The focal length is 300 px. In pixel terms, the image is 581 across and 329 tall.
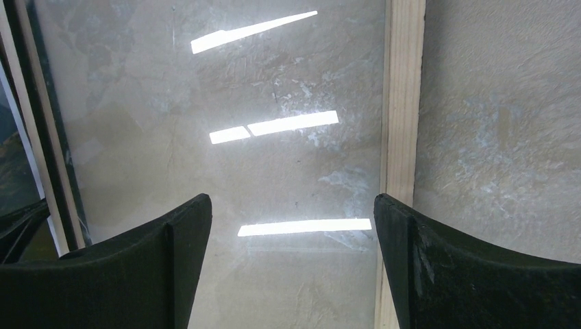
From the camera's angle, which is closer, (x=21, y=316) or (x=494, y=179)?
(x=21, y=316)

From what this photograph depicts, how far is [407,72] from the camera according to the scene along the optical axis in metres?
0.15

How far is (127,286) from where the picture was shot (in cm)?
7.5

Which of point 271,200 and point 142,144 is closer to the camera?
point 271,200

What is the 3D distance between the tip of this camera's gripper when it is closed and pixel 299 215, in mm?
65

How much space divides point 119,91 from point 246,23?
13.0 centimetres

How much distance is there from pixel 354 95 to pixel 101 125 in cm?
22.5

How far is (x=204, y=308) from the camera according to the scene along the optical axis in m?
0.27

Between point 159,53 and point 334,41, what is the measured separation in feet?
0.44

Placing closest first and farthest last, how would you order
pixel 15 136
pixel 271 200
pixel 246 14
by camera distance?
pixel 246 14 < pixel 271 200 < pixel 15 136

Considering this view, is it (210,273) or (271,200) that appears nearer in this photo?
(271,200)

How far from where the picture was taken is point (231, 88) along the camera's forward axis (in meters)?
0.21

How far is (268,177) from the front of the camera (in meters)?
0.21

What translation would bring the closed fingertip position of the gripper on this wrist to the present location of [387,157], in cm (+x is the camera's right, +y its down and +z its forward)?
(5.4, -2.2, 1.9)

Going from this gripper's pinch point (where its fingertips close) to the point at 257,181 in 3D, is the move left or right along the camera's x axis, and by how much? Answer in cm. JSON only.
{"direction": "left", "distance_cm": 2.7}

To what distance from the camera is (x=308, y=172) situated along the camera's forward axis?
202mm

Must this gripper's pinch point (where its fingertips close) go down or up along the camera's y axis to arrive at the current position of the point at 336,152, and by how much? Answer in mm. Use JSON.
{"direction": "up", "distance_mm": 26}

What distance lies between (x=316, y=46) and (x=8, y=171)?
14.81 inches

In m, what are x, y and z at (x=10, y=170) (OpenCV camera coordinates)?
(-0.319, 0.001, 0.329)

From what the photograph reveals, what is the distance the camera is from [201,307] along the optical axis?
0.904 ft

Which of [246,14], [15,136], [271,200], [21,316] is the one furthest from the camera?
[15,136]

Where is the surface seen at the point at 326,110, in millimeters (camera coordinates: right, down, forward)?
(19, -37, 187)

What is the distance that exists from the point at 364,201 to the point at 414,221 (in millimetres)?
89

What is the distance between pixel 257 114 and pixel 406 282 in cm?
14.1

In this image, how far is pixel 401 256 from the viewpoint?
4.48 inches

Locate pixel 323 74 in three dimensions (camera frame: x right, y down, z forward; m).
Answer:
(0.017, -0.058, 0.182)

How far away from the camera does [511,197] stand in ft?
0.53
